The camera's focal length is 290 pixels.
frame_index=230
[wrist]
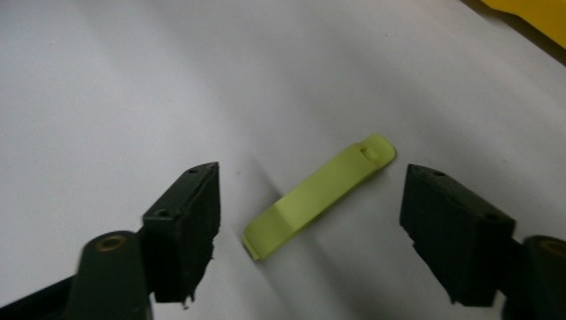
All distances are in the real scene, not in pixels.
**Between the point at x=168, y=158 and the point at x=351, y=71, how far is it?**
3.6 inches.

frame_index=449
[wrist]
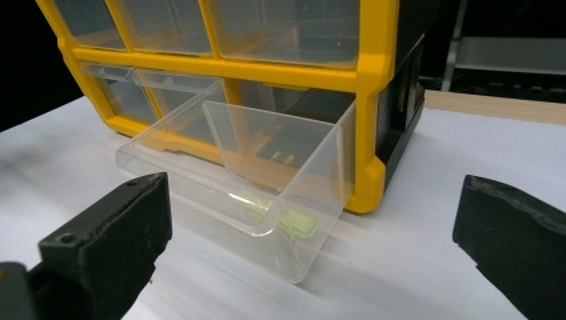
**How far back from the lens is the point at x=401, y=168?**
10.9 inches.

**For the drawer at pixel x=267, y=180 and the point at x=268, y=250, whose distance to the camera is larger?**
The drawer at pixel x=267, y=180.

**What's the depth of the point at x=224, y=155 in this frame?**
10.1 inches.

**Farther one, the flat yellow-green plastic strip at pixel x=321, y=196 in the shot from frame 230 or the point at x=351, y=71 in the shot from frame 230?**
The point at x=351, y=71 in the shot from frame 230.

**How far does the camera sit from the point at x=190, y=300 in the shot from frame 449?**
8.0 inches.

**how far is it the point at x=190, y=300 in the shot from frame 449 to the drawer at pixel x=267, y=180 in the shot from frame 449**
4.3 inches.

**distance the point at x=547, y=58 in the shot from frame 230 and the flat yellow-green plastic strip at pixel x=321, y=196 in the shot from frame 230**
4.4 inches.

